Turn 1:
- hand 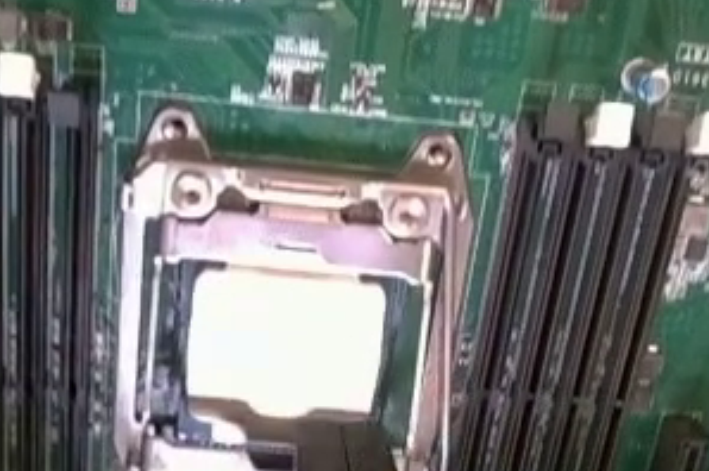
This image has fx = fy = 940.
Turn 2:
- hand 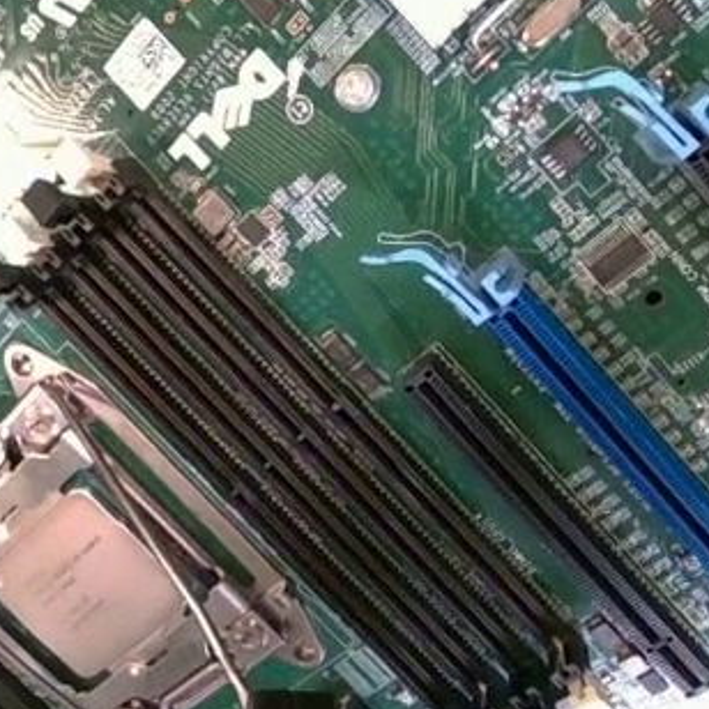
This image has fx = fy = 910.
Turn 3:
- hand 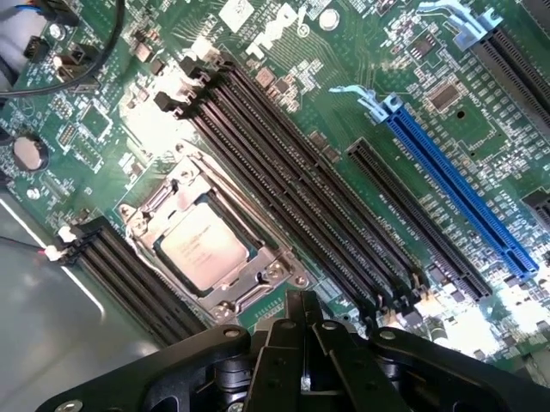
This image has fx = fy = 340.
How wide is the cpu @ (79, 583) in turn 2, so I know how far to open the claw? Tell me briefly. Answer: I'd put it at 4.0 centimetres.
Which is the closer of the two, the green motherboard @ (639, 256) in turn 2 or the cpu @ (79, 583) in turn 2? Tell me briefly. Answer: The closer one is the green motherboard.
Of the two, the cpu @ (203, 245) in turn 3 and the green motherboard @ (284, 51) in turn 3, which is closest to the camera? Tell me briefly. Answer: The green motherboard is nearer.
